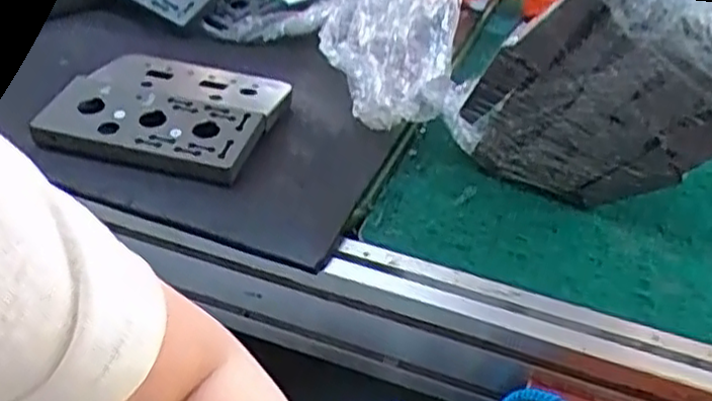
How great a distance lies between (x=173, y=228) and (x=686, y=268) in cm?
35.2

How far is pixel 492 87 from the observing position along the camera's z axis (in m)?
0.551

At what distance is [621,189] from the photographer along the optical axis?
0.533 m

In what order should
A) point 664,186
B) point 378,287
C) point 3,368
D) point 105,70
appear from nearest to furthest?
1. point 3,368
2. point 378,287
3. point 664,186
4. point 105,70

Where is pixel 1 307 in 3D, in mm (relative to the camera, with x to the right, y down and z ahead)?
(-114, 34, 232)

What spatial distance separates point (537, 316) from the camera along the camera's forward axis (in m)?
0.446

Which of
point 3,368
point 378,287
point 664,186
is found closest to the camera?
point 3,368

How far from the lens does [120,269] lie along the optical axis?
28.5cm

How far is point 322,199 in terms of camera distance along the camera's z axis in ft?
1.692

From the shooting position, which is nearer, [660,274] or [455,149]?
[660,274]

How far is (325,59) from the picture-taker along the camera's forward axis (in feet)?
1.987

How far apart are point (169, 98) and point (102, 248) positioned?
0.291m

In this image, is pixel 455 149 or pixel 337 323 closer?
pixel 337 323

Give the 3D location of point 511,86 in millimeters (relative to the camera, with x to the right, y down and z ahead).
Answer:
(111, -81, 517)

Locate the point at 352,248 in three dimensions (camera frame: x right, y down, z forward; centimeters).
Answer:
(-0.2, 3.2, 47.7)

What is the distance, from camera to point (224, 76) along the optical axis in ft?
1.974

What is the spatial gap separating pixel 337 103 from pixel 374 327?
0.673 feet

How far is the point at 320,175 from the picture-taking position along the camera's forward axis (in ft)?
1.781

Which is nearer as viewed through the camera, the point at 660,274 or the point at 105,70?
the point at 660,274

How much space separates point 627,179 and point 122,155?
362 millimetres

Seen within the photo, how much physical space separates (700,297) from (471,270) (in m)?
0.153

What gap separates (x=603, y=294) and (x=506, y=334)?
0.261ft

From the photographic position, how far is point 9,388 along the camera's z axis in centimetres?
24.9
